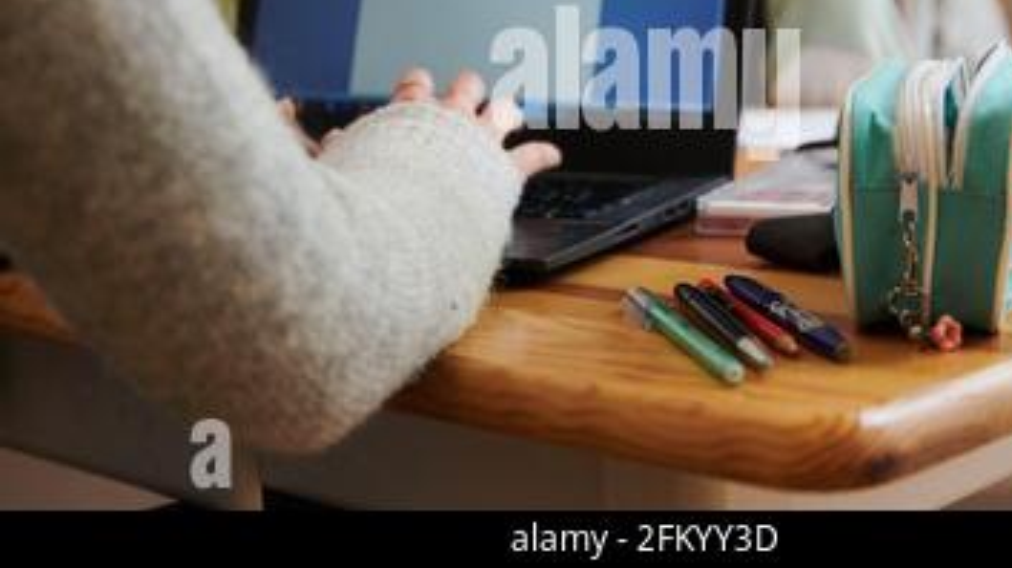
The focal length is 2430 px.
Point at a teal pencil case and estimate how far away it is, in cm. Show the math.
Location: (944, 190)
Opposite edges: (915, 337), (970, 58)
Size in the image = √((970 − 915)² + (337 − 58)²) = 284 px
Actual size ≈ 15.1 cm
Distance = focal length × actual size ÷ size in the image = 2430 × 15.1 ÷ 284 = 129.2 cm
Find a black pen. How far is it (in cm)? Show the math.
Location: (792, 316)
Opposite edges: (729, 276), (850, 357)
Size in the image = √((850 − 729)² + (357 − 276)²) = 146 px
Actual size ≈ 7.7 cm
Distance = focal length × actual size ÷ size in the image = 2430 × 7.7 ÷ 146 = 128.2 cm
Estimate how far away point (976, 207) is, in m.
1.29
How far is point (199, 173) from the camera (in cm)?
114.4
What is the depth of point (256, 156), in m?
1.16
